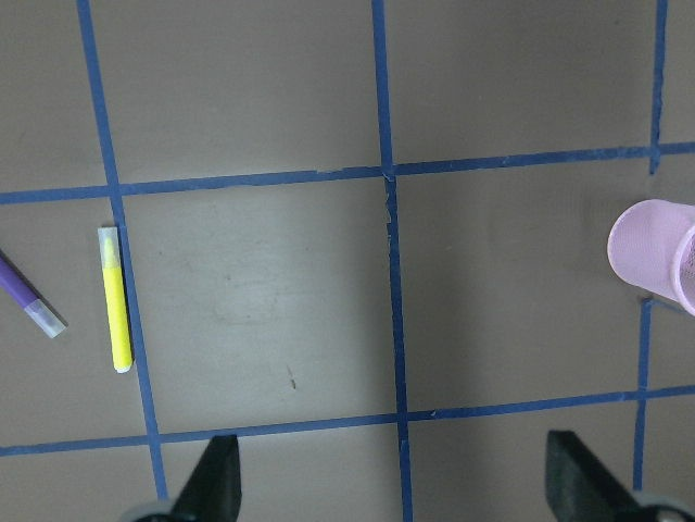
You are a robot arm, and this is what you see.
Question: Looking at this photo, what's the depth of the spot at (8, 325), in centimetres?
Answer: 45.7 cm

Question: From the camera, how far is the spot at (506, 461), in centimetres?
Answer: 51.0 cm

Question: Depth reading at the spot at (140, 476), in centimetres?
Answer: 49.4 cm

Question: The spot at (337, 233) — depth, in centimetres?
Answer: 45.5 cm

